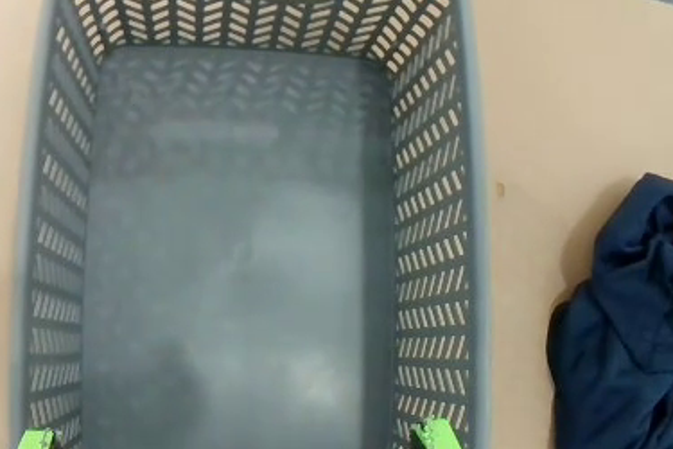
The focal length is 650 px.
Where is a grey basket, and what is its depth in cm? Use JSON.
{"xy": [253, 227], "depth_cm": 42.0}
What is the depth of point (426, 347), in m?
0.367
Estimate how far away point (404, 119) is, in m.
0.417
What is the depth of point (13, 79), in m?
0.419
